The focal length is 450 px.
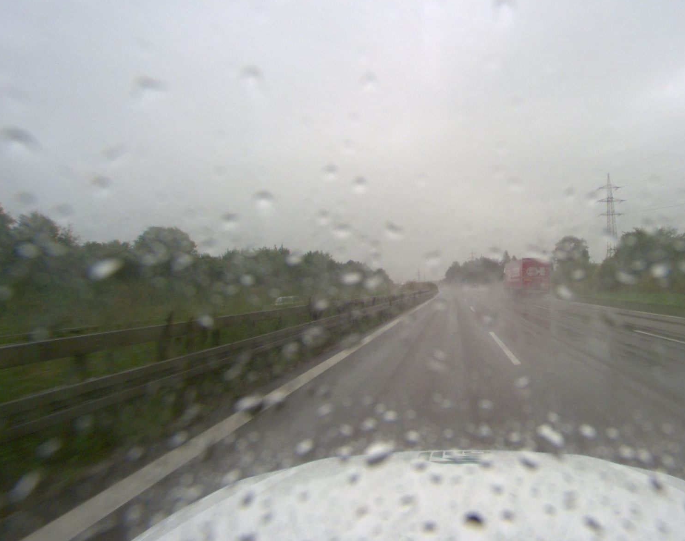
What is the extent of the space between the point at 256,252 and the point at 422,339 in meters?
67.9

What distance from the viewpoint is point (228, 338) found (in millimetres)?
8335

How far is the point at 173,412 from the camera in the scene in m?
5.52

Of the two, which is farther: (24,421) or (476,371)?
(476,371)

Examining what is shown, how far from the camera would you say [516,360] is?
331 inches

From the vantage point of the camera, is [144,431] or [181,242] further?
[181,242]

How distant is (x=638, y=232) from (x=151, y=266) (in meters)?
51.5

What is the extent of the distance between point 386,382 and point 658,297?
32.2 metres

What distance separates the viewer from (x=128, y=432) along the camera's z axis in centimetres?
518

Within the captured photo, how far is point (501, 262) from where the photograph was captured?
40303mm

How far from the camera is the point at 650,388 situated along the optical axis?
552cm

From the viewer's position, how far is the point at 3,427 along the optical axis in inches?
164

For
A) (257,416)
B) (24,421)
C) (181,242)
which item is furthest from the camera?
(181,242)

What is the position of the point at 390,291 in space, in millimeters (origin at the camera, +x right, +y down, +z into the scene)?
(3378, 1354, 29365)

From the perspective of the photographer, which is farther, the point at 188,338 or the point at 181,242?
the point at 181,242

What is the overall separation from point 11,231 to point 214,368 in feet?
126

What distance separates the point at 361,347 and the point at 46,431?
310 inches

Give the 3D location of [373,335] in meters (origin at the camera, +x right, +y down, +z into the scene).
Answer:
(1.13, 2.07, 14.58)

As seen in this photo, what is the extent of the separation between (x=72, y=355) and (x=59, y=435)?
749 mm

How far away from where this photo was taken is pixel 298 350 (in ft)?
35.3

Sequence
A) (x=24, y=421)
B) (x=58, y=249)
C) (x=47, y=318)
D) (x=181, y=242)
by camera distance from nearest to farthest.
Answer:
(x=24, y=421), (x=47, y=318), (x=58, y=249), (x=181, y=242)

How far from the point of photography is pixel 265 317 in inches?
349

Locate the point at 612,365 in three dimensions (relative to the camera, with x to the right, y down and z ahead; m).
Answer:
(4.87, 1.70, 7.20)
